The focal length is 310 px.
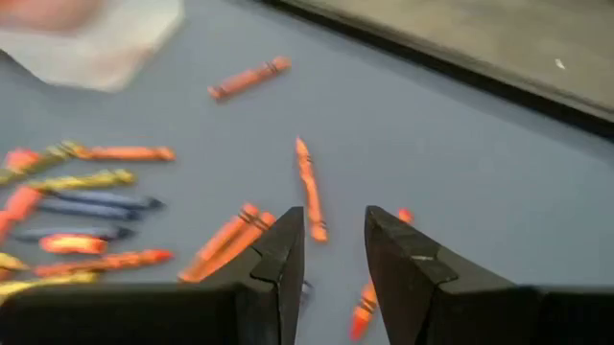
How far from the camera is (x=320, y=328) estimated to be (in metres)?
0.187

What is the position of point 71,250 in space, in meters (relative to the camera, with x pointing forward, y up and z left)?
(0.222, -0.057, 0.168)

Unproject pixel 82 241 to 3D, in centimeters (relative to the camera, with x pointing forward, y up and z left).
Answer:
(22.1, -5.0, 16.0)

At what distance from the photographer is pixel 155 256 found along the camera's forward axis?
0.215m

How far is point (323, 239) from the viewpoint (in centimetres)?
21.6

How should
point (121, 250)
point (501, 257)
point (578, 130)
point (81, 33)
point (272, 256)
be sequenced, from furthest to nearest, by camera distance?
point (81, 33)
point (578, 130)
point (121, 250)
point (501, 257)
point (272, 256)

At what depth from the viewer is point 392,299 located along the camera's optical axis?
0.081 metres

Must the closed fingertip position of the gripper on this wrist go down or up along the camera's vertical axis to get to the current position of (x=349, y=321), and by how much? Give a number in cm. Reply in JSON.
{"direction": "down", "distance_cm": 7.2}

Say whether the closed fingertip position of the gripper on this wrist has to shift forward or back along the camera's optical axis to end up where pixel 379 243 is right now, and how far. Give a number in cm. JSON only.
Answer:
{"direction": "back", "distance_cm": 1.9}

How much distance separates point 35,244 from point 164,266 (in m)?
0.107

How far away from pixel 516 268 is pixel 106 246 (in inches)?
11.14

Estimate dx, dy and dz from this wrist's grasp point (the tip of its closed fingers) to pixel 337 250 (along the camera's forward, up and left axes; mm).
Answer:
(106, -36, -11)

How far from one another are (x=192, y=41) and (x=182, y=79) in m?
0.074

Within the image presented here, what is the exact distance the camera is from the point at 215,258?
21.0 centimetres

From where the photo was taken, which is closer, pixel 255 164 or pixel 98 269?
pixel 98 269

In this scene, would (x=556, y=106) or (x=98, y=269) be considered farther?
(x=556, y=106)

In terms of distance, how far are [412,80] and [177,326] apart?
1.061 feet

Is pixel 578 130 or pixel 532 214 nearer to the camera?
pixel 532 214

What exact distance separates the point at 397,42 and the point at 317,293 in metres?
0.270

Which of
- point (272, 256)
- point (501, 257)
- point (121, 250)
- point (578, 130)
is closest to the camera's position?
point (272, 256)

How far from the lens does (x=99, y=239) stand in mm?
225

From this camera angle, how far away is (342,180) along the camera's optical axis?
24.8cm

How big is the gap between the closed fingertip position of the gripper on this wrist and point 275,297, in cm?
5.7

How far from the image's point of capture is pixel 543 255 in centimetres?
20.2

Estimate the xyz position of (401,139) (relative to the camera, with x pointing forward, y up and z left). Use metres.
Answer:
(0.270, 0.028, -0.083)

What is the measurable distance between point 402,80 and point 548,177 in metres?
0.153

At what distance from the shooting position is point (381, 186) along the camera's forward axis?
9.56 inches
